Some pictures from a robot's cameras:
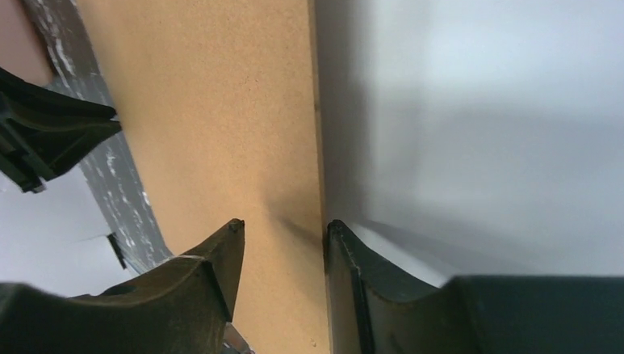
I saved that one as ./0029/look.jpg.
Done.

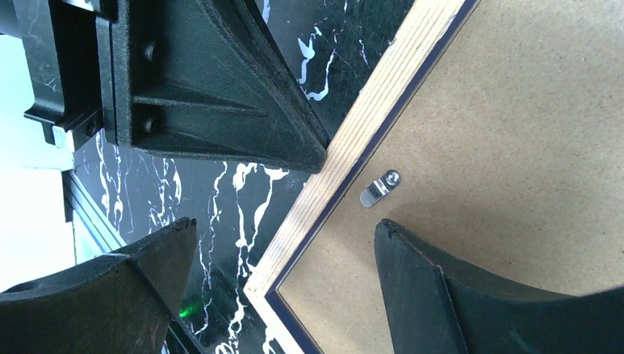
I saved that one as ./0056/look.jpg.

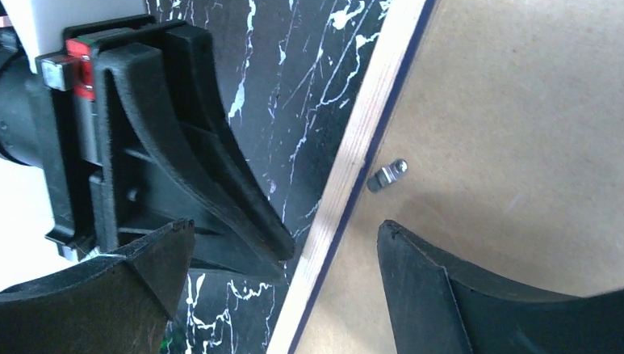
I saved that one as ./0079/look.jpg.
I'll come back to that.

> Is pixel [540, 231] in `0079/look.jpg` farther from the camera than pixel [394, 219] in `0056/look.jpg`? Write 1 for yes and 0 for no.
0
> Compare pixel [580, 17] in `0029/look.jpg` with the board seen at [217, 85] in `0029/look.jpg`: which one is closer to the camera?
pixel [580, 17] in `0029/look.jpg`
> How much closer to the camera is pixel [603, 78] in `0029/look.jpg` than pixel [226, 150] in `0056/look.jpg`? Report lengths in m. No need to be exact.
0.06
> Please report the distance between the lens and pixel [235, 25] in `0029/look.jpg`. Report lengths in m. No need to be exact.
0.14
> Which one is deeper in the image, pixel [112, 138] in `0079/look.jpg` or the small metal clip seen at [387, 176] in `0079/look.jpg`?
small metal clip seen at [387, 176] in `0079/look.jpg`
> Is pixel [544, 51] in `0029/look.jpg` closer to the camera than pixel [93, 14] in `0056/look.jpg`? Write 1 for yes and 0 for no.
1
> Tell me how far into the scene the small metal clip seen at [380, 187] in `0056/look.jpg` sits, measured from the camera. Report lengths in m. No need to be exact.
0.15
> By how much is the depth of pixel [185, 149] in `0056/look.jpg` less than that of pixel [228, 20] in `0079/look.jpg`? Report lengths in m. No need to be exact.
0.11
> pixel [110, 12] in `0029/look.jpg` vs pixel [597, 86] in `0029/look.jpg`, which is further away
pixel [110, 12] in `0029/look.jpg`
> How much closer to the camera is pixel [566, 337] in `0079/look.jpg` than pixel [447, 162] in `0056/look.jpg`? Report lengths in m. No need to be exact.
0.08
